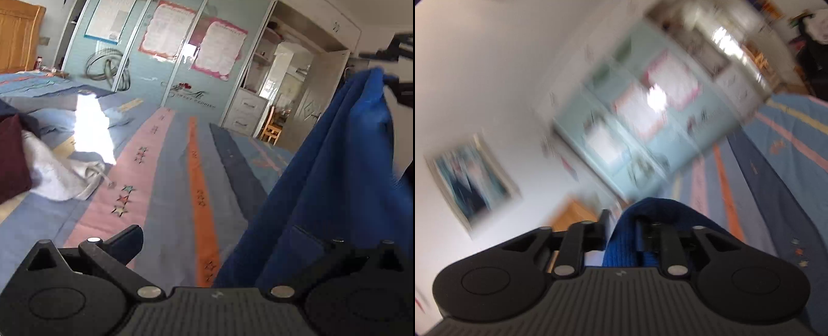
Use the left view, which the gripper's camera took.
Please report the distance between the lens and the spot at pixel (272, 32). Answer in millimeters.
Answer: 2291 millimeters or so.
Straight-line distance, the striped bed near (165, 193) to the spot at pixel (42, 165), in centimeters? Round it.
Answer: Around 31 centimeters.
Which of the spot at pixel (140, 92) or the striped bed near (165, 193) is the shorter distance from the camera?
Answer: The striped bed near (165, 193) sits closer.
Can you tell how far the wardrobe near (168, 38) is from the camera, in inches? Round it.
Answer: That's 83 inches.
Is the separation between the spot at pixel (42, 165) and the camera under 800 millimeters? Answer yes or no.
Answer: Yes
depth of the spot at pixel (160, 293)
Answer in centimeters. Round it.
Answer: About 6 centimeters.
